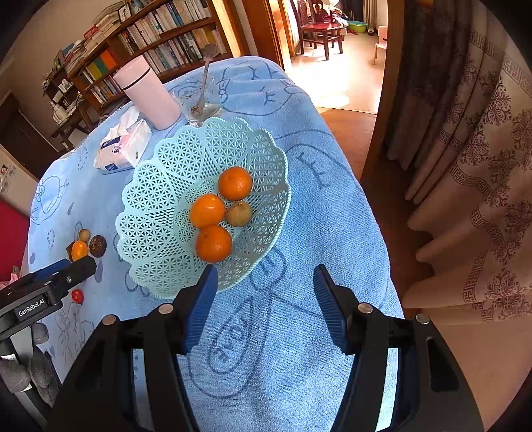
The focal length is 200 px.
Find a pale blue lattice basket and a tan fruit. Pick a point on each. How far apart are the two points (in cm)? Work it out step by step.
Pale blue lattice basket: at (158, 234), depth ≈ 23.9 cm
Tan fruit: at (239, 213), depth ≈ 21.0 cm
Gap in the image plane ≈ 11.4 cm
Depth gap = 23.9 - 21.0 = 2.9 cm
Total distance = √(gap in the image plane² + depth gap²) = √(11.4² + 2.9²) = 11.8 cm
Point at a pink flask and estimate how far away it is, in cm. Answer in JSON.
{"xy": [135, 78], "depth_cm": 22.8}
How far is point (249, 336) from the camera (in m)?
0.18
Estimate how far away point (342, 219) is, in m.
0.18
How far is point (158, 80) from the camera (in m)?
0.27
